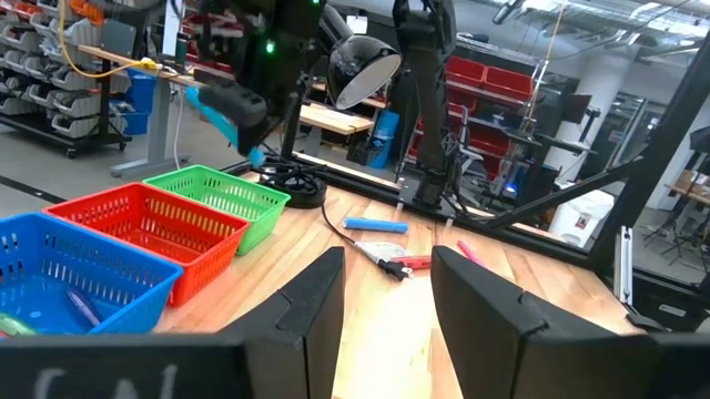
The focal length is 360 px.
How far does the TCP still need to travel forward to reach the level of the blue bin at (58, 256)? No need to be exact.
About 18 cm along the axis.
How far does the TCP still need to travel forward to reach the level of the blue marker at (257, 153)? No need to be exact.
About 34 cm along the axis.
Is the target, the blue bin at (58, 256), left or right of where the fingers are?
Left!
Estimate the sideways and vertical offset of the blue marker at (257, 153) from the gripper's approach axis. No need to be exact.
Shift 13 cm left and 4 cm down.
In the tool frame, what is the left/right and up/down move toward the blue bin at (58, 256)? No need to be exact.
Shift 28 cm left and 10 cm down.
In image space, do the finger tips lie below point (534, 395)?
No.
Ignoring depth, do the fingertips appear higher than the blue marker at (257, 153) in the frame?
No.
